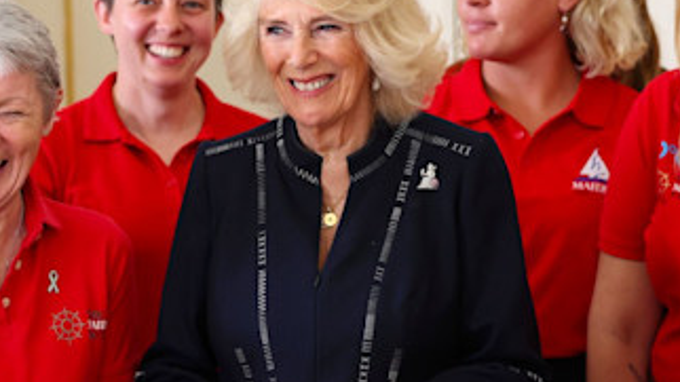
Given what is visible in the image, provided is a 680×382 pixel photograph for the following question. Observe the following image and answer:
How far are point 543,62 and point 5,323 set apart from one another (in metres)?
1.29

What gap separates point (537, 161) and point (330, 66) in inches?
26.4

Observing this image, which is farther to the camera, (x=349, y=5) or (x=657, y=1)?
(x=657, y=1)

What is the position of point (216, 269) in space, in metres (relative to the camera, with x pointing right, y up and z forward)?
(-0.21, -0.13, 2.37)

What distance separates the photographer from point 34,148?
230 cm

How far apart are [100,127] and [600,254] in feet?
3.51

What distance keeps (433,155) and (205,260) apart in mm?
424

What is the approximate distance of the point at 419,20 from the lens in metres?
2.42

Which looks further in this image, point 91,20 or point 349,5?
point 91,20

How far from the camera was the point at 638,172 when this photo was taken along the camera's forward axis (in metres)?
2.61

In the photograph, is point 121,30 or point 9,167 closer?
point 9,167

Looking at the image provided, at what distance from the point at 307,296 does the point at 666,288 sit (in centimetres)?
71

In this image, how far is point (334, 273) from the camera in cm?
227

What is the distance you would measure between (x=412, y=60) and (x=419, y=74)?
3 cm

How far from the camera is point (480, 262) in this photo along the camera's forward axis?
2306 mm

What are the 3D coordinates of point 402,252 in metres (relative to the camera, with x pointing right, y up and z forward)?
(0.10, -0.10, 2.28)

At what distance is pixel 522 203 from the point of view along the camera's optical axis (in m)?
2.83

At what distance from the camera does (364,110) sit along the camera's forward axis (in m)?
2.43

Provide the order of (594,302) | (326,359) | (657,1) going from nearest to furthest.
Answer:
(326,359), (594,302), (657,1)

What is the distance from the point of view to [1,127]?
2.24 metres

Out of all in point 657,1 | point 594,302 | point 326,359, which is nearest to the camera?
point 326,359

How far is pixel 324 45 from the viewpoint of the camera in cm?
236

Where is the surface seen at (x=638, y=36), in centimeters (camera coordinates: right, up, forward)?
(62, 32, 302)
